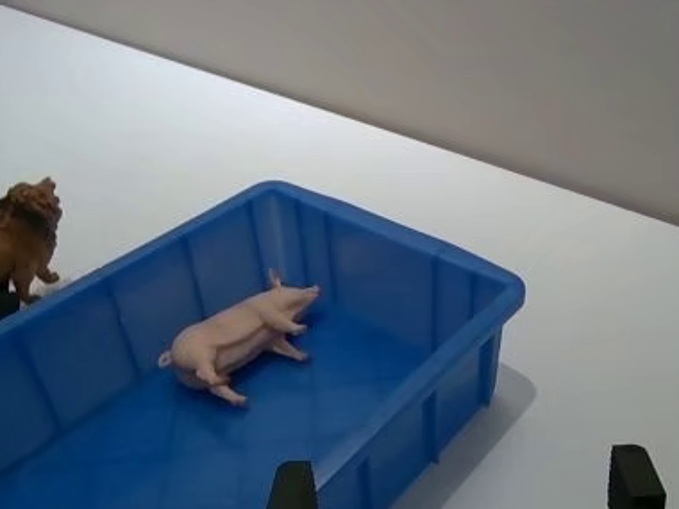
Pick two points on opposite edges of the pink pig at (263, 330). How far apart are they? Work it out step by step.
Actual size ≈ 9.1 cm
Opposite edges: (189, 385), (319, 289)
Size in pixels = √((319 − 189)² + (385 − 289)²) = 162 px
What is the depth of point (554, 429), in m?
0.362
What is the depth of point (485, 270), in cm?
34.8
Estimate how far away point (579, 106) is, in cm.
52.4
